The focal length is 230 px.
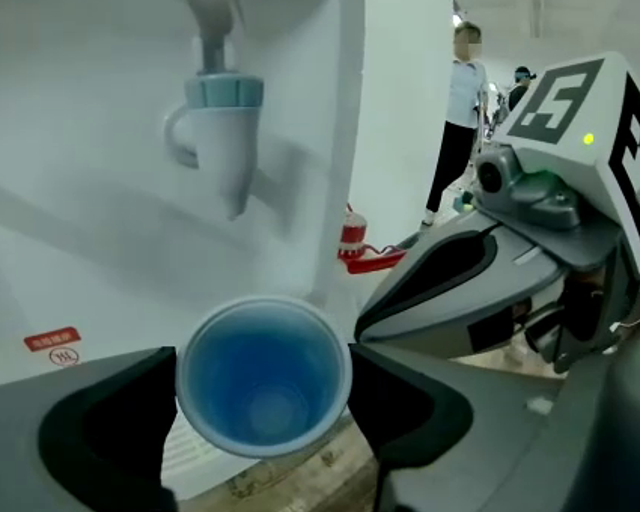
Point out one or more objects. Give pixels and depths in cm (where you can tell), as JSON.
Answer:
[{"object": "white water dispenser", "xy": [77, 24]}, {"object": "blue paper cup", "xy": [264, 378], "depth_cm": 11.4}]

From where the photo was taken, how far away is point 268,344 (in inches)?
4.52

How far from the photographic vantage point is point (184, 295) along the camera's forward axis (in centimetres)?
12.5

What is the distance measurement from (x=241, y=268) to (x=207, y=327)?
0.196 feet

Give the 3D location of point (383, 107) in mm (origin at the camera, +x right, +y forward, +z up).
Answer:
(196, 581, 409)

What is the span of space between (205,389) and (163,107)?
0.13 meters

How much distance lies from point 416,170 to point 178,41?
3.280 feet

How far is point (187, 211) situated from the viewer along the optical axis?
0.10 m

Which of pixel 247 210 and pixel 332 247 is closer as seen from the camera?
pixel 247 210

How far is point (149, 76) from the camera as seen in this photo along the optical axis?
59mm

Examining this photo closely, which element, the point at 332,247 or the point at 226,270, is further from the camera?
the point at 332,247

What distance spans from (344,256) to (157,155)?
12.69 inches

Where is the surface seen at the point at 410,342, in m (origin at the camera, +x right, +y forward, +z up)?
(0.047, 0.114, -0.043)

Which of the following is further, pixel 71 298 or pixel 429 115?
pixel 429 115

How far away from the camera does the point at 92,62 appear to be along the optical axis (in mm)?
40

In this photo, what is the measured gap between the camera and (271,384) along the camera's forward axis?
11.4cm

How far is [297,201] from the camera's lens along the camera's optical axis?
0.465 feet

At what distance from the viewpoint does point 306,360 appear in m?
0.11
